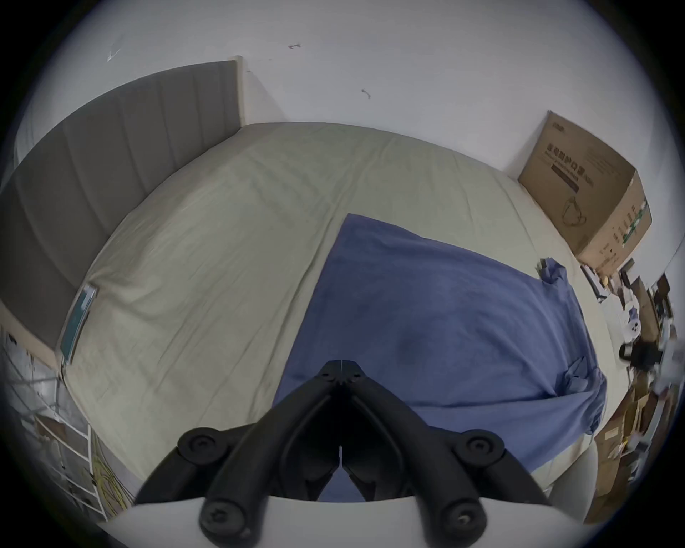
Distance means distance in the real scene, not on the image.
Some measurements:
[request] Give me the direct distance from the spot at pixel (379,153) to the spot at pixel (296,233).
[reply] 43.8 cm
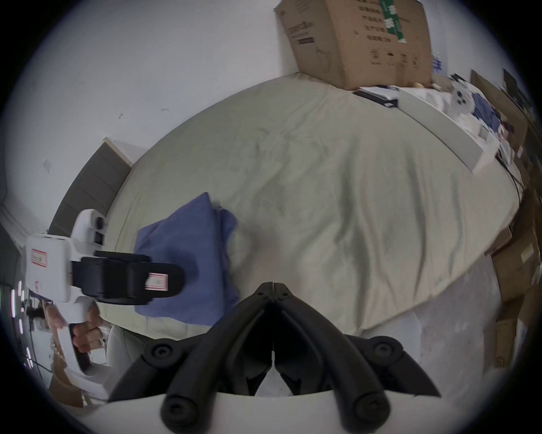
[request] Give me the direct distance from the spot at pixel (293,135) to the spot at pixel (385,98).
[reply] 33.3 cm
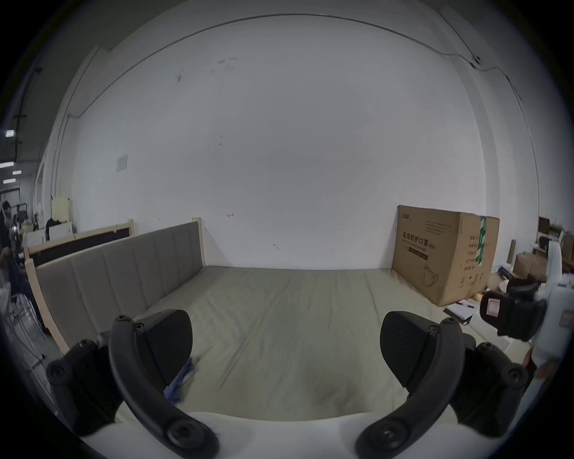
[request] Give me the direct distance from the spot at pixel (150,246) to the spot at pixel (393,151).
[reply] 169.3 cm
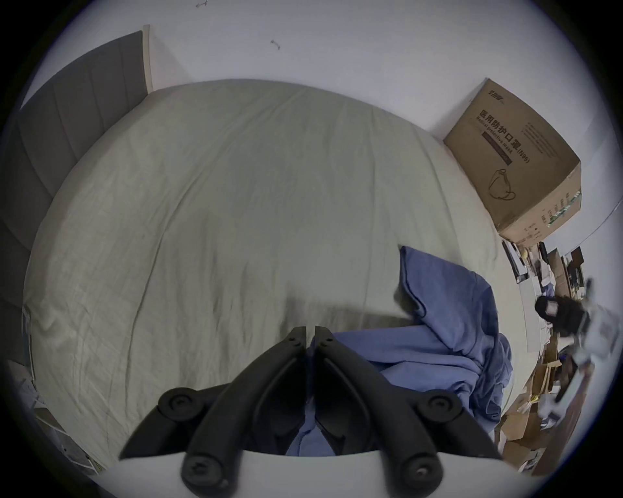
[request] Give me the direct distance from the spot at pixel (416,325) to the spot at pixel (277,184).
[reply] 28.2 cm
